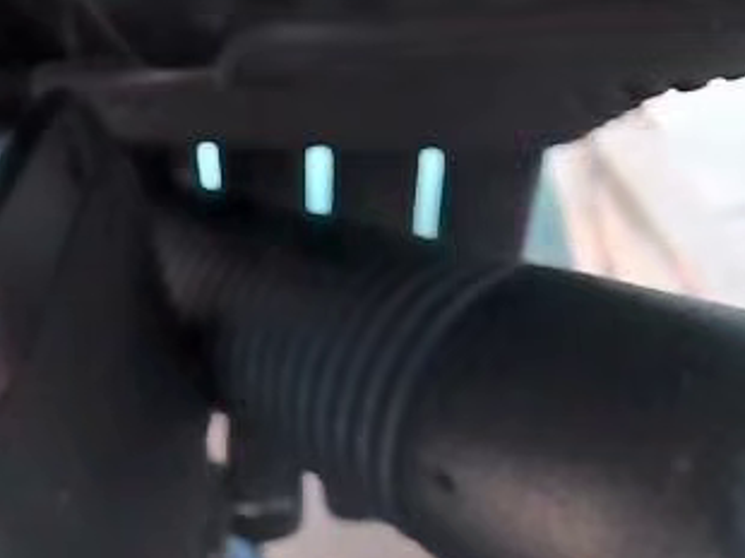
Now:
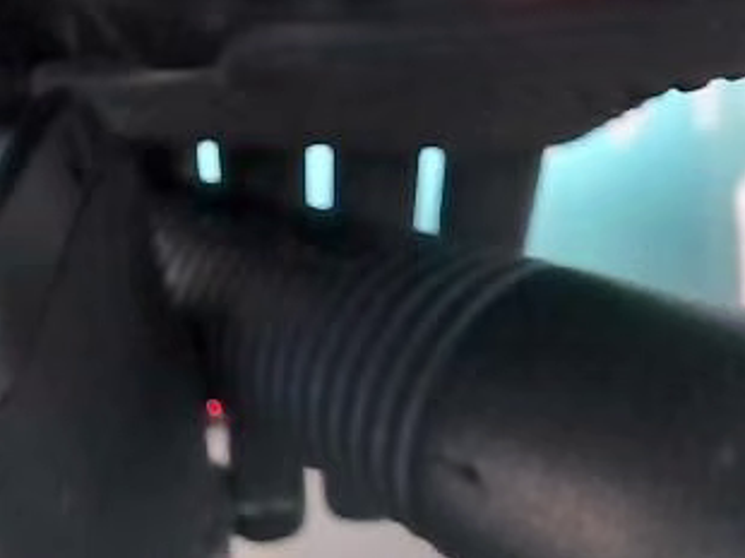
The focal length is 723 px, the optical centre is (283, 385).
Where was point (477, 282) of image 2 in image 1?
on the gripper
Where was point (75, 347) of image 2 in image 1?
on the gripper
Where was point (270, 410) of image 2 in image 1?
on the gripper
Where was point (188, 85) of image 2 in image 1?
on the gripper
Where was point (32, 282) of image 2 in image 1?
on the gripper
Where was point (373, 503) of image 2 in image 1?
on the gripper
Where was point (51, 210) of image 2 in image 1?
on the gripper
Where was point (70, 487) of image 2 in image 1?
on the gripper
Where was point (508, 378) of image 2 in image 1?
on the gripper
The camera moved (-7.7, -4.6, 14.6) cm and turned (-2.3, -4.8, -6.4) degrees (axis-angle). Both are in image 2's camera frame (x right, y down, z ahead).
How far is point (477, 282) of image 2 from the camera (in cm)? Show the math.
In image 1: it moves with the camera, so can't triangulate
Depth ≈ 7.4 cm
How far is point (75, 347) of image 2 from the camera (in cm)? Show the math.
In image 1: it moves with the camera, so can't triangulate
Depth ≈ 6.7 cm
